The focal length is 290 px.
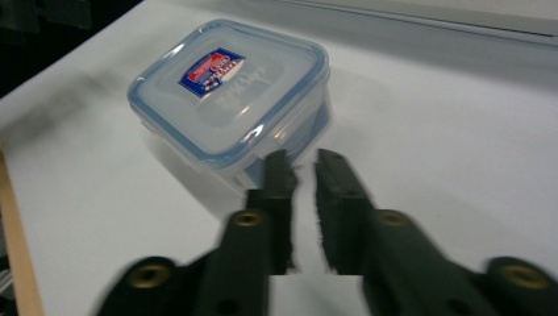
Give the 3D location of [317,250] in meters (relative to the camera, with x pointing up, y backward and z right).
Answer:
(-0.048, -0.147, 0.020)

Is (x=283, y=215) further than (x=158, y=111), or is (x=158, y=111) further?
(x=158, y=111)

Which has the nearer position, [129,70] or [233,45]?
[233,45]

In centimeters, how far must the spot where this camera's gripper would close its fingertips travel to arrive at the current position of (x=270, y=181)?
2.7

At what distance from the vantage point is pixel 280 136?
0.149 metres

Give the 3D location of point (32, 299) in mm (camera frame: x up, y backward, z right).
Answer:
(-94, -189, -163)

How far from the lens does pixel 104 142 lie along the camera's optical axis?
0.856ft

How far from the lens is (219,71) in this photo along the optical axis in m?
0.172

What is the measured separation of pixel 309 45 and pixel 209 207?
11.6cm

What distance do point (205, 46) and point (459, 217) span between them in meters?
0.182

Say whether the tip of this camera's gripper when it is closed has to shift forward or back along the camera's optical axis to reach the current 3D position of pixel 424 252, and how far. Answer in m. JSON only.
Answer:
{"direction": "back", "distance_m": 0.053}

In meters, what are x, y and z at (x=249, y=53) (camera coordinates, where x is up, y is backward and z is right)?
(0.063, -0.173, -0.018)

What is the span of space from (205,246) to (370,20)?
0.715ft

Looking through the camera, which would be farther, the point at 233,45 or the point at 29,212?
the point at 29,212

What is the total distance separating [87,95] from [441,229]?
365 mm

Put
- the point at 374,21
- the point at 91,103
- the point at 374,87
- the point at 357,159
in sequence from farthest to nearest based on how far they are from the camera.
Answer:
the point at 91,103
the point at 374,21
the point at 374,87
the point at 357,159

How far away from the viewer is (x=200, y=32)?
0.211m

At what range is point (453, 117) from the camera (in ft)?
0.539

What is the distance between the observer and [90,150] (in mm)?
261

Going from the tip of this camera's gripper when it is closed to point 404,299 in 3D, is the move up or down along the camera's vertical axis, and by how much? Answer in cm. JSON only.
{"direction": "down", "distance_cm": 1.9}

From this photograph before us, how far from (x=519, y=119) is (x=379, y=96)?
0.246 ft

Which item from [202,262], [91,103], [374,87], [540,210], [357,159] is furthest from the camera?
[91,103]

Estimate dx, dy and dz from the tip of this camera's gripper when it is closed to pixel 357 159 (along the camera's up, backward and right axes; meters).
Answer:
(0.005, -0.056, 0.038)

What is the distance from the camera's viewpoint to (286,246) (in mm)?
80

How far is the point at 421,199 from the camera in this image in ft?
0.473

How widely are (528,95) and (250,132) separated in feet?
0.507

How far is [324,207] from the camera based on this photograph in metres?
0.091
